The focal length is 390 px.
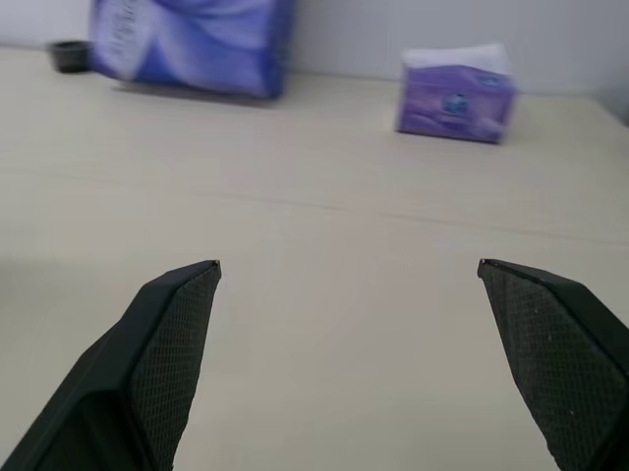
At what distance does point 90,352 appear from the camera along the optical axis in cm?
6.3

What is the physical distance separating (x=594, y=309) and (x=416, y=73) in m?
0.42

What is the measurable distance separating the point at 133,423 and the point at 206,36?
494 millimetres

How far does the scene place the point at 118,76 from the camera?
49.5 cm

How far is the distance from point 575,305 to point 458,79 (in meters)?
0.41

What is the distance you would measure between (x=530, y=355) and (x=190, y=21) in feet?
1.67

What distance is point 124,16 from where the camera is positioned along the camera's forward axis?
469mm

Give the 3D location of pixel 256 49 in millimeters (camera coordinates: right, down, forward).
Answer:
(-65, -223, 458)

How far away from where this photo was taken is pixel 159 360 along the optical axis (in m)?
0.07

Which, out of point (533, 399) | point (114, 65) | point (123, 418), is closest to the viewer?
point (123, 418)

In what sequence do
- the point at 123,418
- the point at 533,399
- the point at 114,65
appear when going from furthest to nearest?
1. the point at 114,65
2. the point at 533,399
3. the point at 123,418

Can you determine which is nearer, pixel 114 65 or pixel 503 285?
pixel 503 285

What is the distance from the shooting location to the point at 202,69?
0.47m

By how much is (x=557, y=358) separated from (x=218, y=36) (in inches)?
19.43

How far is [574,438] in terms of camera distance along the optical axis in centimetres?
6.6

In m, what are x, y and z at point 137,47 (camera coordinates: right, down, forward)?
(-0.215, -0.235, 0.475)

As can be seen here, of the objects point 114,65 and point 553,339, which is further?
point 114,65

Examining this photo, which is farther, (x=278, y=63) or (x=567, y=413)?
(x=278, y=63)

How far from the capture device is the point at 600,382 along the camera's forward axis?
0.06 metres

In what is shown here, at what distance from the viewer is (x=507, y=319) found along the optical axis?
0.295 ft

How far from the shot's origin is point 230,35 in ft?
1.50

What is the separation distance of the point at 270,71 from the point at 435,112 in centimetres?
20.3

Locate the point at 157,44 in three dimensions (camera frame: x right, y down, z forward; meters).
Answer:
(-0.188, -0.236, 0.471)
